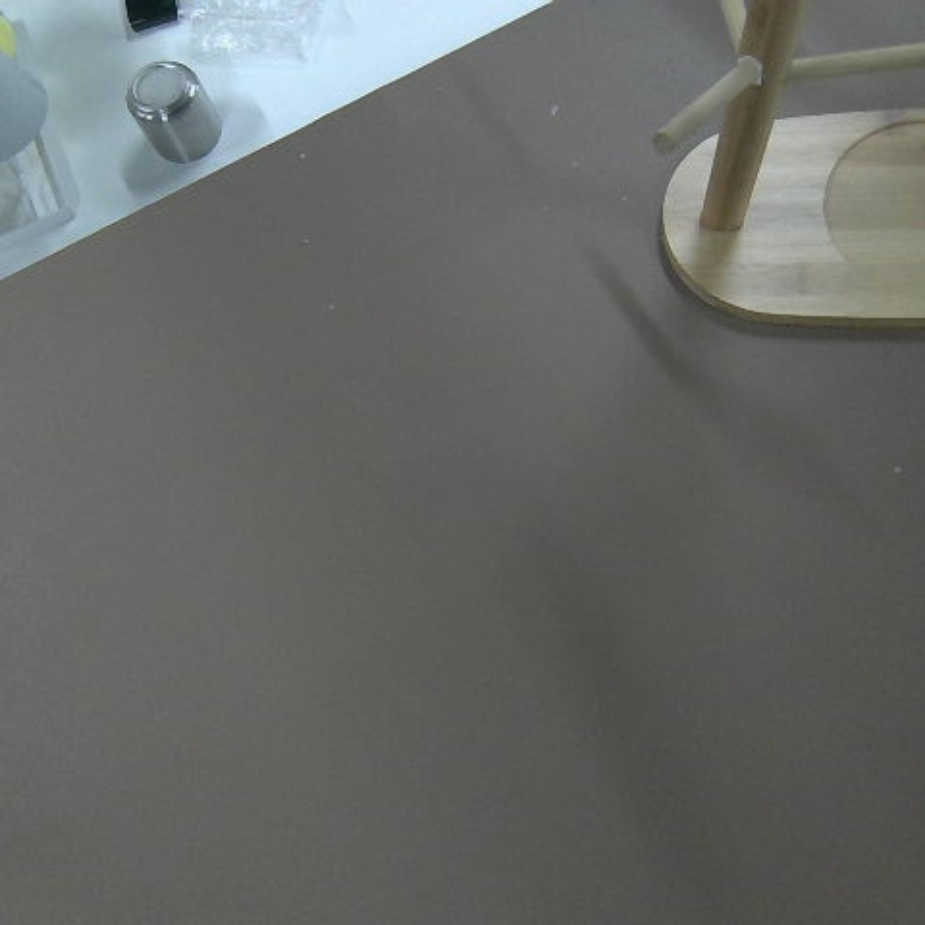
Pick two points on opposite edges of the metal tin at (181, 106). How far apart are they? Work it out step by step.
Real size ~ 5.6 cm
Opposite edges: (142, 131), (206, 91)
Size in the image = sqrt((206 - 142)**2 + (131 - 91)**2) = 75 px
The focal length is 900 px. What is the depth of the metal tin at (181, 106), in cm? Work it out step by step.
Depth = focal length * real size / size in the image = 900 * 5.6 / 75 = 67.2 cm
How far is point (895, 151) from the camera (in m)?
0.520
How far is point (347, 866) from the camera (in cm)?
43.4
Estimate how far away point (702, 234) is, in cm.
51.3
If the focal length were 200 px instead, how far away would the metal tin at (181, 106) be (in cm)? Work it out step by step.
Depth = focal length * real size / size in the image = 200 * 5.6 / 75 = 14.9 cm
